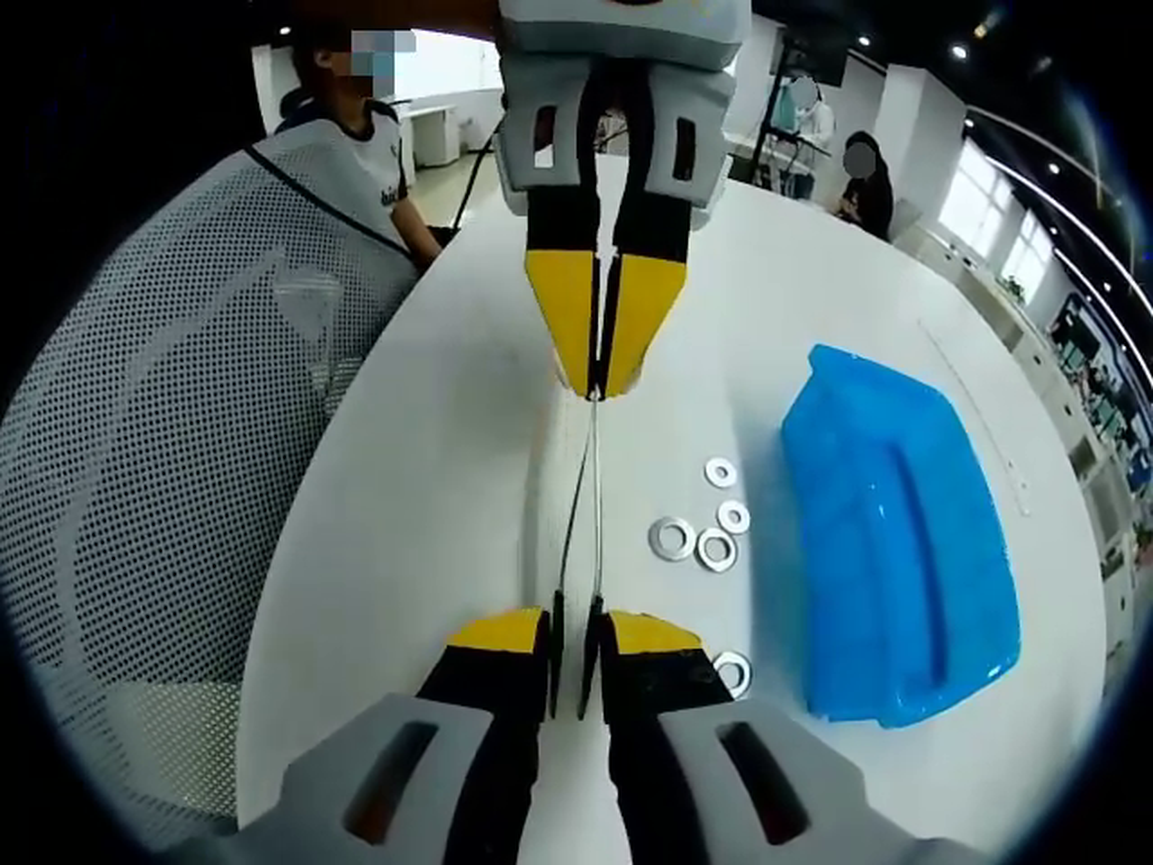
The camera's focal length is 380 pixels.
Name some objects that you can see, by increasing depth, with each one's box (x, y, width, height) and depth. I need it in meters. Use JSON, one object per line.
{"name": "silver metal washer", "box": [713, 651, 40, 48], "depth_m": 0.118}
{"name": "silver metal washer", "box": [717, 499, 34, 36], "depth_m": 0.156}
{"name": "silver metal washer", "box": [704, 458, 33, 30], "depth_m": 0.171}

